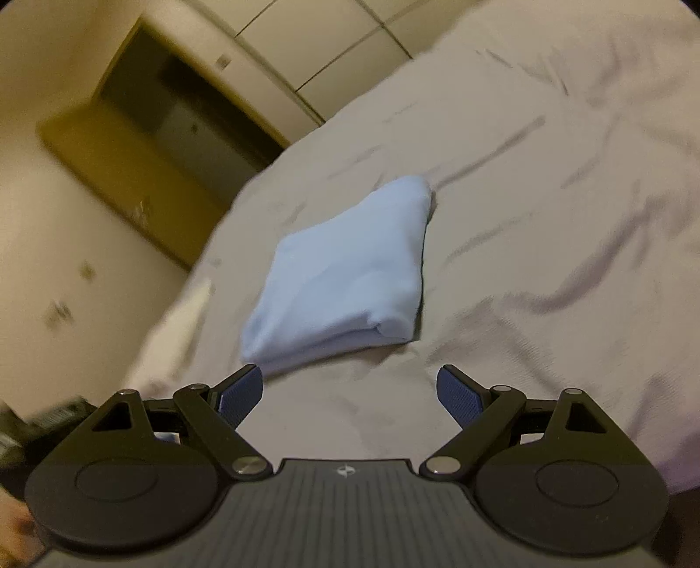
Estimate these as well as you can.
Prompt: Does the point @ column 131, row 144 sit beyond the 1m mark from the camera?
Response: yes

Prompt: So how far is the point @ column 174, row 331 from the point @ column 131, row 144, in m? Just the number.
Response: 2.08

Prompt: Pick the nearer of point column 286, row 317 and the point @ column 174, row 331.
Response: point column 286, row 317

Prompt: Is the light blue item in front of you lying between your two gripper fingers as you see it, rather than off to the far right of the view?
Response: Yes, it lies ahead, roughly between the two fingers.

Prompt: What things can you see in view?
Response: Folded light blue item, pale wrinkled sheet, black gripper, cabinets, wall

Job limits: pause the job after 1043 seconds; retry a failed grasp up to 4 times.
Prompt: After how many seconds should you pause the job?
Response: 1043 seconds

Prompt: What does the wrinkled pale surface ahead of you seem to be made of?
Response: Fabric

